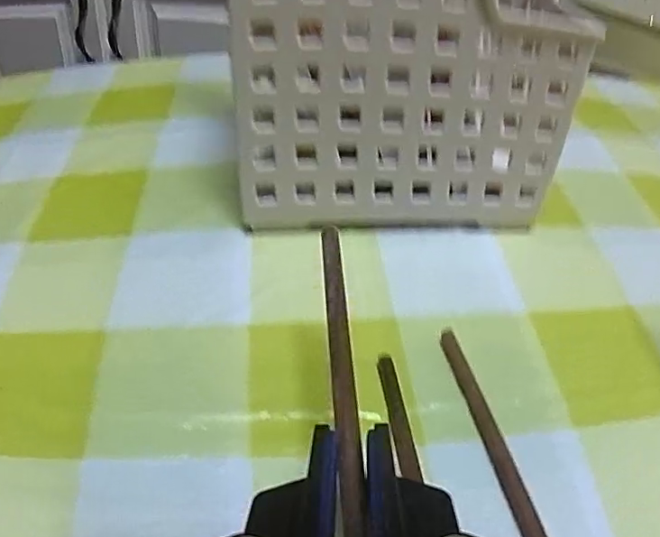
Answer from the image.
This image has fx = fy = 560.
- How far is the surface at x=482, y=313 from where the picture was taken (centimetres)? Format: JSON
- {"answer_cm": 22.2}
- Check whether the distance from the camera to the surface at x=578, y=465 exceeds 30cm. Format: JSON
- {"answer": false}
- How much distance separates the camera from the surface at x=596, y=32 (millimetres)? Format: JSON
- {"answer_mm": 189}
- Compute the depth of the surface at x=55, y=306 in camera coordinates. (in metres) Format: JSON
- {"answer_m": 0.215}
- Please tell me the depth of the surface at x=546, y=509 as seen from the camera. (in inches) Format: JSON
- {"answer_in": 6.2}
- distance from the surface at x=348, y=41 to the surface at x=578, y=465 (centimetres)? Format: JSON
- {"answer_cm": 17.2}
